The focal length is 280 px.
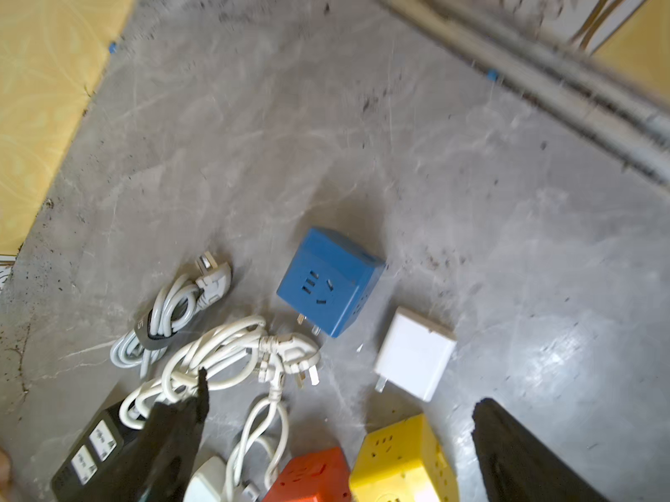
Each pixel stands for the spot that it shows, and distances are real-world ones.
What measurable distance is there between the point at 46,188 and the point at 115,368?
276 mm

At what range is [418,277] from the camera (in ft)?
0.807

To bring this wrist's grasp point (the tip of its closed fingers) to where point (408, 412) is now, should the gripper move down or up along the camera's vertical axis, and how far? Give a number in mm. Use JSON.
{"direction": "down", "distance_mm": 81}

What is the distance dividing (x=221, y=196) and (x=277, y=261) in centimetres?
9.6

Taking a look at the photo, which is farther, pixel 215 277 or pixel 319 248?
pixel 215 277

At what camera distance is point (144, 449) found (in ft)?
0.233

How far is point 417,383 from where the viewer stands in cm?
22.0

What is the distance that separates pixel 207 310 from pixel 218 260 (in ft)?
0.182

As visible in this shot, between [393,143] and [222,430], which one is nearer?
[393,143]

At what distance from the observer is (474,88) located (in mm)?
232

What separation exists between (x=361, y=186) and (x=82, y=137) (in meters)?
0.407

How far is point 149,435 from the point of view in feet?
0.247

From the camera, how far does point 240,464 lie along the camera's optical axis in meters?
0.281

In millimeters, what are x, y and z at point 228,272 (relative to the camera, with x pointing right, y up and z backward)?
(-111, -21, -295)

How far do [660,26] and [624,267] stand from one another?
0.157m

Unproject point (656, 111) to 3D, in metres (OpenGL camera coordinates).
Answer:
(0.223, 0.091, -0.199)

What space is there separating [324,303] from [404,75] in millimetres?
196

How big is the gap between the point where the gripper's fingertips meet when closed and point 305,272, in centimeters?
12.7

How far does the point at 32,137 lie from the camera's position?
37.4 cm

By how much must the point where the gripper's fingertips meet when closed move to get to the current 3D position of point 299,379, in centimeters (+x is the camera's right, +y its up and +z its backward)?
(-3.4, -6.6, -18.1)

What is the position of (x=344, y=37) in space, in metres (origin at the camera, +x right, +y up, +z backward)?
(0.009, 0.187, -0.266)

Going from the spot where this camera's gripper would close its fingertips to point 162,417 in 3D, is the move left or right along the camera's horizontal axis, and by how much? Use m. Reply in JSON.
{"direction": "left", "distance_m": 0.050}

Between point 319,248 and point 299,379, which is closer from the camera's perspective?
point 319,248

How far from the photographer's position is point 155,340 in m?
0.297

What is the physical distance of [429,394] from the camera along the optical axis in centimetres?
21.9
